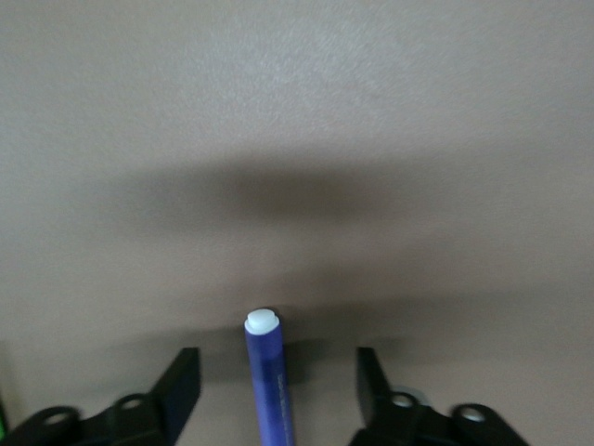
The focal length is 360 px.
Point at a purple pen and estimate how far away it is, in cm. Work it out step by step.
Pixel: (263, 324)
Opposite edges: (253, 380), (285, 376)
Size in pixels = √((285 − 253)² + (380 − 376)²) = 32 px
True size ≈ 1.4 cm
Distance from the camera = focal length × true size ÷ size in pixels = 360 × 1.4 ÷ 32 = 15.7 cm
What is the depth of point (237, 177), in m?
0.145
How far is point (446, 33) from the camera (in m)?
0.129
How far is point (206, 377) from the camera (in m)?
0.169
